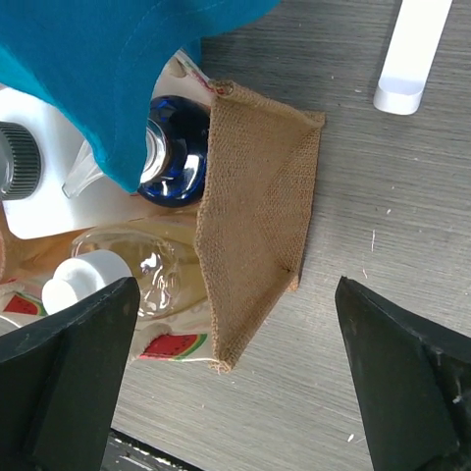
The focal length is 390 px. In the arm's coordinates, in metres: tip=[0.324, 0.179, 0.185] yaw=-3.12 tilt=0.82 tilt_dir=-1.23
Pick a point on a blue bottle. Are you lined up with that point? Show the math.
Blue bottle: at (180, 157)
Where the gripper would land if lowered vertically: (307, 239)
Gap right in the picture ~ -0.035 m
Gap up in the picture ~ 0.053 m
Picture right, in the arm's axes = (cos(yaw), sin(yaw)) = (cos(-3.12), sin(-3.12)) = (-1.000, -0.022)
Picture up, in the arm's axes = (-sin(yaw), cos(yaw)) = (0.022, -1.000)
Move = gap right * picture right + gap up * picture up = -0.035 * (-1.000, -0.022) + 0.053 * (0.022, -1.000) = (0.036, -0.052) m
Goal = tip + move = (0.324, 0.179) + (0.036, -0.052) = (0.360, 0.127) m
Distance to move = sqrt(0.036**2 + (-0.052)**2) = 0.063 m
Lined up (within 0.02 m)? 0.063 >= 0.02, so no
